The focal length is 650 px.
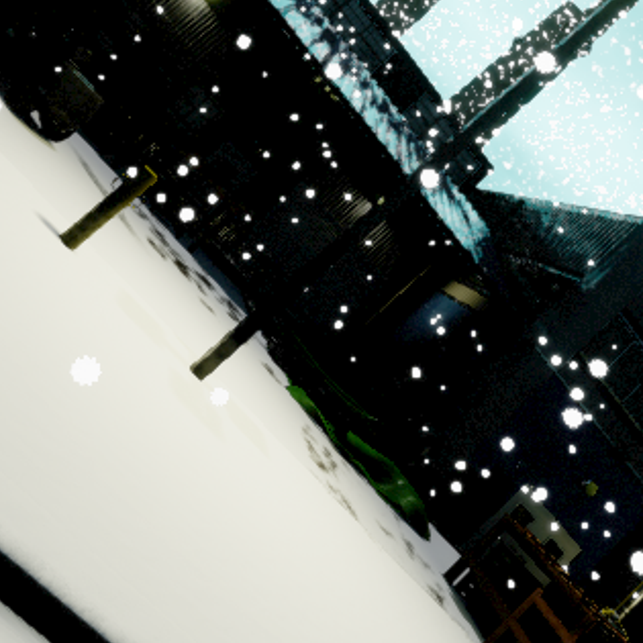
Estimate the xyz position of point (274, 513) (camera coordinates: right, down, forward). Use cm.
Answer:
(-42, 173, 655)

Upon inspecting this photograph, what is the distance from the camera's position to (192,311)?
11.3m

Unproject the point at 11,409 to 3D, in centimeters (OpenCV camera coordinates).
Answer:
(-169, 44, 377)

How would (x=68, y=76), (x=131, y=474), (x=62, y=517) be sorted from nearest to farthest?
(x=62, y=517), (x=131, y=474), (x=68, y=76)

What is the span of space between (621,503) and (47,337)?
18800 millimetres

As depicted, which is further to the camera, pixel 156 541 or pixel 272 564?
pixel 272 564

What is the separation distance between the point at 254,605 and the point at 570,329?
1476 centimetres

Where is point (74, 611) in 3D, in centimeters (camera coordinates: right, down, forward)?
(-107, 122, 313)

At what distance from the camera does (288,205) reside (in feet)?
75.1

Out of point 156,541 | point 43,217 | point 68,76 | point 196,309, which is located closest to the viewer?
point 156,541

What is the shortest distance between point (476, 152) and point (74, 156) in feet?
60.8

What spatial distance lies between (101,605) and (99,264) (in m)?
5.01

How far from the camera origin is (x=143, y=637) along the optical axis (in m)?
3.32

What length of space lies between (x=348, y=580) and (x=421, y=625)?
6.15 feet

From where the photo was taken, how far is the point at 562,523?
19.3 m

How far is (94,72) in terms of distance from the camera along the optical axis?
15850 mm

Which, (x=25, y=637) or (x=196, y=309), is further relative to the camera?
(x=196, y=309)

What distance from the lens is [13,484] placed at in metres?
3.26

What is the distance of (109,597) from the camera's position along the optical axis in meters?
3.29

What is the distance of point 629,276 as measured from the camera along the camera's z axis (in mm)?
17429

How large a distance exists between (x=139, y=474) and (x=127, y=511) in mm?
487

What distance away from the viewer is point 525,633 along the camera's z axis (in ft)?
39.2

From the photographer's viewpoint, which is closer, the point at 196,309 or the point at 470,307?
the point at 196,309
